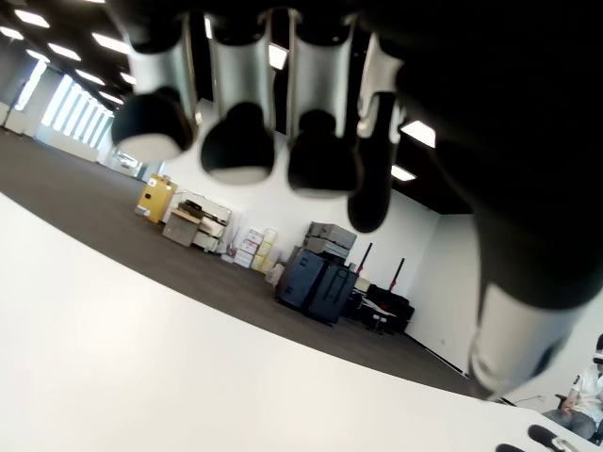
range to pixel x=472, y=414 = 21.4 inches
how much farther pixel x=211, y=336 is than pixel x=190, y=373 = 4.8 inches
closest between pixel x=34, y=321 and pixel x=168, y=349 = pixel x=34, y=321
